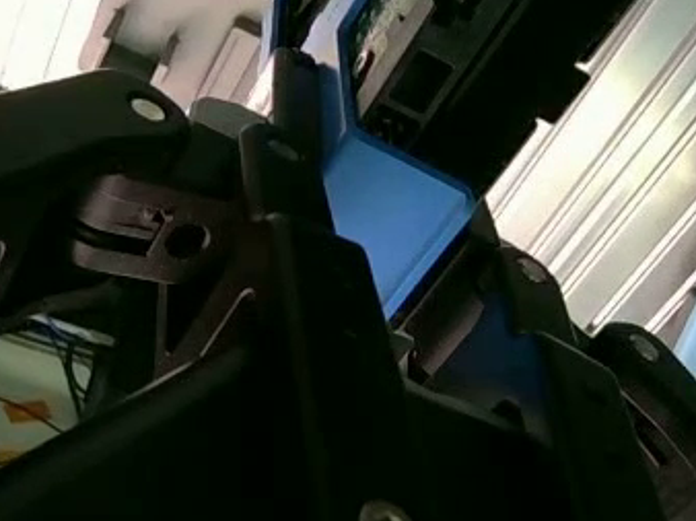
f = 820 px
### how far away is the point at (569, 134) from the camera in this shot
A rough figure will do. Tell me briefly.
Around 513 mm.

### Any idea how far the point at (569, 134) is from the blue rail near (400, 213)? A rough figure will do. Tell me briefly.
Roughly 408 mm in a straight line.

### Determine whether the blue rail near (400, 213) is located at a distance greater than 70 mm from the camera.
Yes

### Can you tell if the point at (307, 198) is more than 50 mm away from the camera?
Yes

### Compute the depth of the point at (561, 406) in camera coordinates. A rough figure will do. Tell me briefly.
Close to 97 mm.

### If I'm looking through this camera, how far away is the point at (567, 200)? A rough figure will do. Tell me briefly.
Depth: 543 mm.

